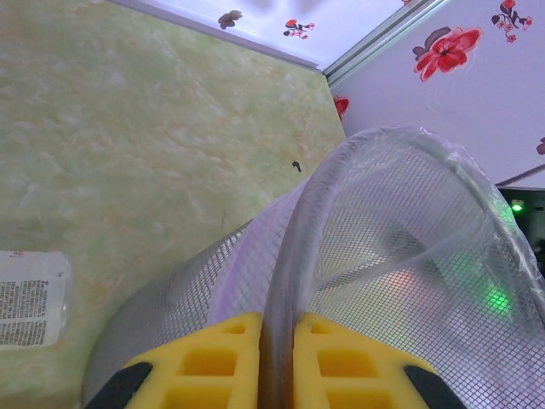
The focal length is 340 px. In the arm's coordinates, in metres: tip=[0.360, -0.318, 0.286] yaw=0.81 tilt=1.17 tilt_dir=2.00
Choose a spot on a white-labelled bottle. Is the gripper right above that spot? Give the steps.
White-labelled bottle: pixel (30, 298)
Going straight down, the gripper lands at: (276, 308)
Offset right in the picture ≈ -0.043 m
Offset up in the picture ≈ 0.029 m
Picture right, in the arm's axes = (cos(yaw), sin(yaw)) = (cos(0.81), sin(0.81)) = (0.689, 0.724)
Picture up, in the arm's axes = (-sin(yaw), cos(yaw)) = (-0.724, 0.689)
Move = offset right × picture right + offset up × picture up = -0.043 × (0.689, 0.724) + 0.029 × (-0.724, 0.689) = (-0.051, -0.011) m
New position = tip + move = (0.360, -0.318) + (-0.051, -0.011) = (0.309, -0.329) m
Length of the move = √((-0.051)² + (-0.011)²) = 0.052 m
Lined up (within 0.02 m)? 0.052 ≥ 0.02, so no
